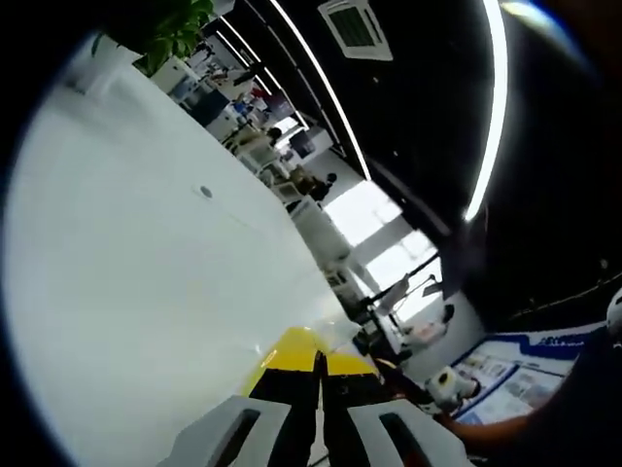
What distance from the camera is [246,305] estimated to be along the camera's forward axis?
1.061 ft

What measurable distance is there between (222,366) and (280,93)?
133.80 inches

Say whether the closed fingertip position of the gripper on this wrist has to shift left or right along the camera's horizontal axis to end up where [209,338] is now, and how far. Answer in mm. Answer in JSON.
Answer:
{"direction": "left", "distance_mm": 135}

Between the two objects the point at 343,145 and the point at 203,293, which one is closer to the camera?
the point at 203,293

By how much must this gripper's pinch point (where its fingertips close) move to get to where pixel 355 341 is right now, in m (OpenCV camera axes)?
(0.128, 0.277, 0.598)

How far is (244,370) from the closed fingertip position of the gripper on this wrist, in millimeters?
171

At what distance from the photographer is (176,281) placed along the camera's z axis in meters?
0.213

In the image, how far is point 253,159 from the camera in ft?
8.114

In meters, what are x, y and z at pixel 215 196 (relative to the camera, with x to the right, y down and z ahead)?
(-0.273, -0.149, 0.463)

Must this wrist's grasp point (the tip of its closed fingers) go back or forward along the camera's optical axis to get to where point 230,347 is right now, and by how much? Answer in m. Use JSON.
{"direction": "forward", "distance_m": 0.106}

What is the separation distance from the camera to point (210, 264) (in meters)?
0.303

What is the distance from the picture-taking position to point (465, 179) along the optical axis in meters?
2.428

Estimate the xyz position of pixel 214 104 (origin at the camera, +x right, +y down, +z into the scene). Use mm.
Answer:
(-1297, -1800, 1733)

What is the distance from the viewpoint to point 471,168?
2.136 m

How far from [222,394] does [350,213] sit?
17.912 ft

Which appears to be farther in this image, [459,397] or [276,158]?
[276,158]

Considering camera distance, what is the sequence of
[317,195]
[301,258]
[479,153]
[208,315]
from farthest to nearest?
1. [317,195]
2. [479,153]
3. [301,258]
4. [208,315]

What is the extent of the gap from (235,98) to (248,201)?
222.3 cm

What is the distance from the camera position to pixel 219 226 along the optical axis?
398 mm

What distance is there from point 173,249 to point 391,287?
0.971m

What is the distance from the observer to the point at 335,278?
2.550m

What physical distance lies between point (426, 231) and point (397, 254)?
0.951 metres

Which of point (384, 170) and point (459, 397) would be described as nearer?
point (459, 397)

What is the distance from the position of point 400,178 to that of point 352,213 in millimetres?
1688

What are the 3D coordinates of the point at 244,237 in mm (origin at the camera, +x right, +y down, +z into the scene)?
(-191, -40, 484)

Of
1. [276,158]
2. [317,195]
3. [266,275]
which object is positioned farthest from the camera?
[317,195]

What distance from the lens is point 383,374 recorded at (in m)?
0.361
